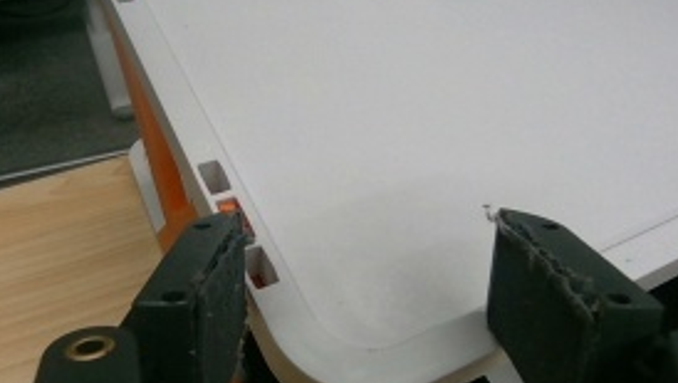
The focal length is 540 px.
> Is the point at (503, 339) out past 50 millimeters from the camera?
Yes
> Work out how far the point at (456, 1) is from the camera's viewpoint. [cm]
Around 19.0 centimeters
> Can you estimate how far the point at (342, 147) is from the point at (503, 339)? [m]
Around 0.059 meters
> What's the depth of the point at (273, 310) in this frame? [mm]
Around 87 millimeters
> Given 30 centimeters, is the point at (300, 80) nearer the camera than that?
Yes
